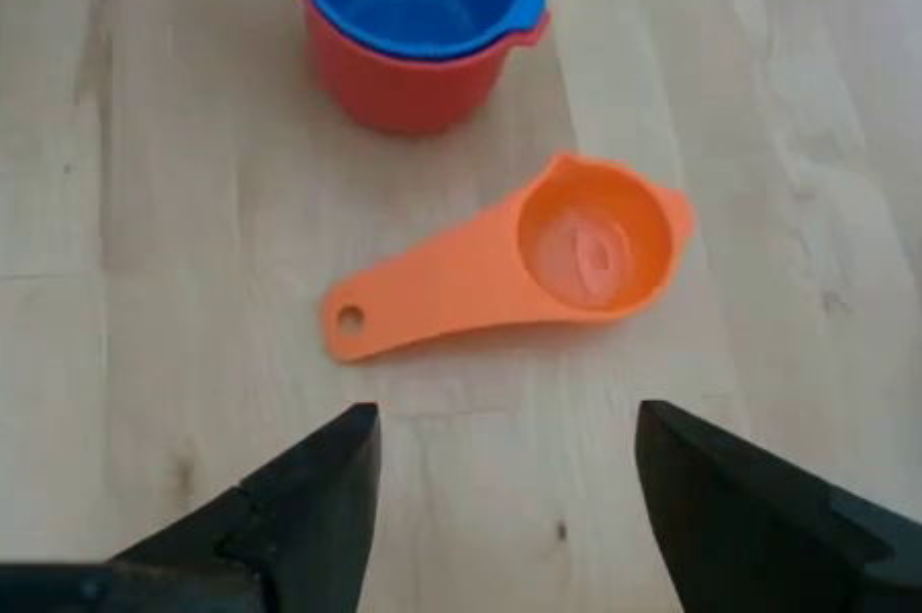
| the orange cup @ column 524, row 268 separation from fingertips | 12.6 cm |
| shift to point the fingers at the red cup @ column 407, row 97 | 2.4 cm to the left, 4.5 cm up |
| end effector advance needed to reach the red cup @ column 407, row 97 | 15.4 cm |
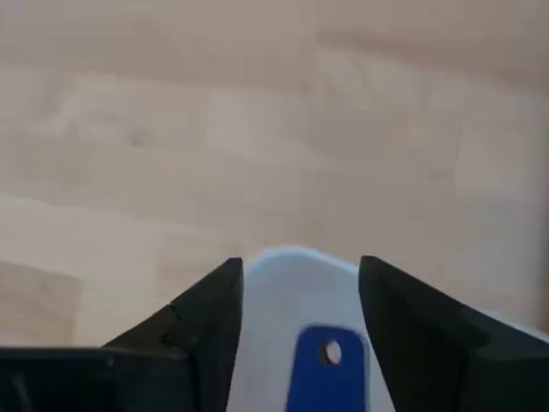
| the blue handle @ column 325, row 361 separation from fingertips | 12.3 cm |
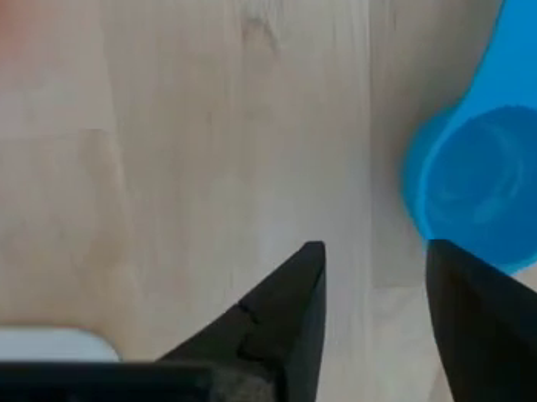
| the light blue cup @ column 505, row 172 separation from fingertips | 10.2 cm |
